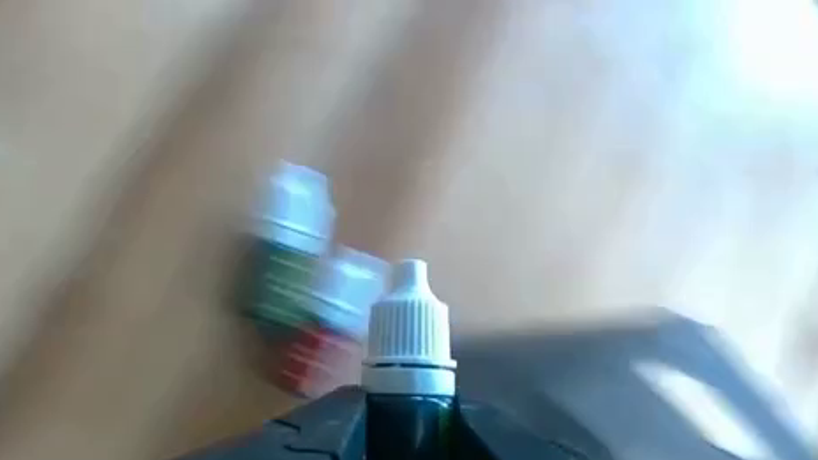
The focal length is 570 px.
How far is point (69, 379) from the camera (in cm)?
15.0
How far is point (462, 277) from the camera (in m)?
0.20
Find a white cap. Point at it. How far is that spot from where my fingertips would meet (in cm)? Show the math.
Where the fingertips would meet: pixel (413, 411), depth ≈ 10.9 cm
White cap: pixel (408, 365), depth ≈ 9.4 cm
Ahead = object depth - fingertip depth = 9.4 - 10.9 = -1.5 cm
Right of the fingertips ≈ -0.2 cm
Down from the fingertips ≈ -1.0 cm
Straight-line distance = √(ahead² + right² + down²) = √((-1.5)² + (-0.2)² + (-1.0)²) = 1.8 cm
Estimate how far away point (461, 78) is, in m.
0.20
